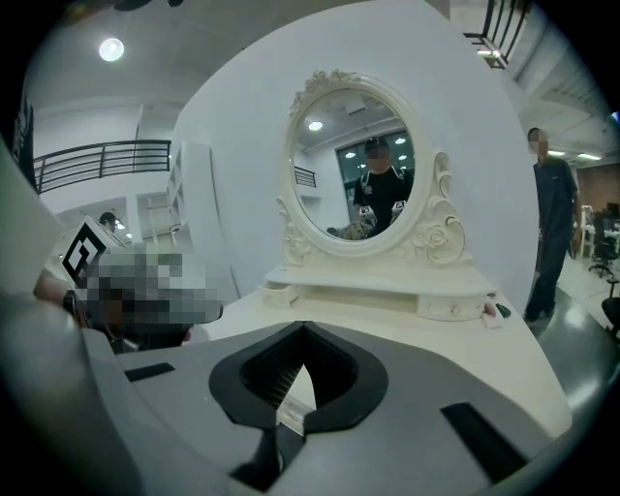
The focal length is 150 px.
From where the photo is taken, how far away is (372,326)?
339 mm

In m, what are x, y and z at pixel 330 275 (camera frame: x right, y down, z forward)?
(0.075, 0.090, 0.502)

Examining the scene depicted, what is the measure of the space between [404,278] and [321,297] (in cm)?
30.0

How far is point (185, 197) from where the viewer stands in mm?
859

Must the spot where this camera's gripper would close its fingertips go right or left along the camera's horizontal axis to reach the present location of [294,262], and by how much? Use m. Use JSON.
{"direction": "left", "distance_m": 0.062}

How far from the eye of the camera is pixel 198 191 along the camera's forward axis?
36.60 inches

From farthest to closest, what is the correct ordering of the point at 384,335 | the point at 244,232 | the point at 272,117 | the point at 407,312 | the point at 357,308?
the point at 244,232
the point at 272,117
the point at 357,308
the point at 407,312
the point at 384,335

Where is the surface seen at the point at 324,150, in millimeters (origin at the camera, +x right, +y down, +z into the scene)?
(57, -382, 500)

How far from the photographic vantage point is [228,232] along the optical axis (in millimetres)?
1028

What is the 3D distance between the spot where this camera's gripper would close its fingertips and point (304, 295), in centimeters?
47.2

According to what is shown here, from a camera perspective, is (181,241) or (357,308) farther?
(181,241)

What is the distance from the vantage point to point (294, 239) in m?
0.629

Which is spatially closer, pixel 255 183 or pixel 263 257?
pixel 255 183

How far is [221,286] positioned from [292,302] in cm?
83.6

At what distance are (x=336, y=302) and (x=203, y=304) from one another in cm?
42.1

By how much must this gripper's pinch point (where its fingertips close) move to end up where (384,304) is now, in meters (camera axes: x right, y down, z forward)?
(0.239, 0.117, 0.305)

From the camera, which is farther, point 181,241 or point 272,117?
point 181,241

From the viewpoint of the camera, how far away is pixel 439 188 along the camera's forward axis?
0.302m

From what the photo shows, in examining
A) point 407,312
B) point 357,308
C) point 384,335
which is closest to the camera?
point 384,335

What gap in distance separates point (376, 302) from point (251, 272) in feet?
2.649

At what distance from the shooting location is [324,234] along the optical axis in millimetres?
557

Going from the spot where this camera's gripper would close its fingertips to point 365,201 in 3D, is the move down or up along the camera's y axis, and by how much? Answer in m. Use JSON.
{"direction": "up", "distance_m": 0.216}

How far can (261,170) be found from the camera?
0.706 metres

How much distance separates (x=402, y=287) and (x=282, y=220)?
22.27 inches

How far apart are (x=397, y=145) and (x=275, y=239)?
25.74 inches

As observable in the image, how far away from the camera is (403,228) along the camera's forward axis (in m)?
0.384

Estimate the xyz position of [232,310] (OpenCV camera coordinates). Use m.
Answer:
(-0.320, 0.251, 0.543)
